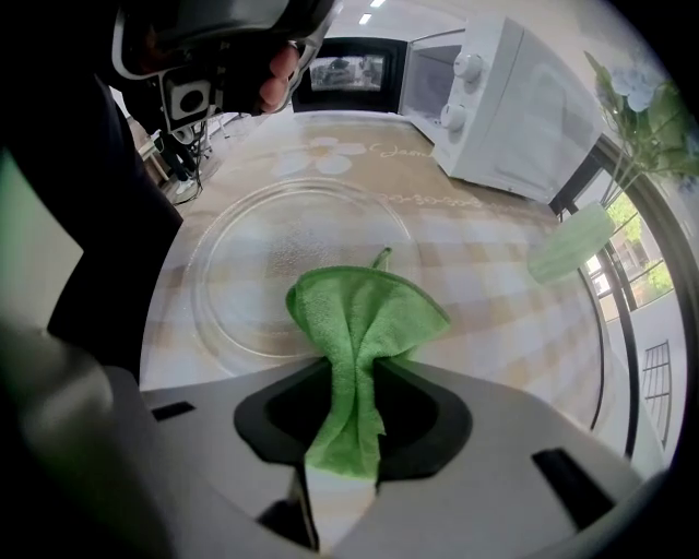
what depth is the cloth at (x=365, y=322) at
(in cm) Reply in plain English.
Seen from the camera, the cloth at (x=365, y=322) lies at a depth of 10.8 centimetres.
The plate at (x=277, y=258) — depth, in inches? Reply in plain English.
In camera coordinates, the plate at (x=277, y=258) has a depth of 6.2 inches.
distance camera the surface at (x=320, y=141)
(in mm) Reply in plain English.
The range from the camera to the surface at (x=320, y=141) is 289 millimetres.
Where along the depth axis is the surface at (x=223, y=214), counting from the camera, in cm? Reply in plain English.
The surface at (x=223, y=214) appears at a camera distance of 18.8 centimetres.
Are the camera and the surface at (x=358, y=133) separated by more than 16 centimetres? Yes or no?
yes
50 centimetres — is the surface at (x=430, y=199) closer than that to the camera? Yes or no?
yes
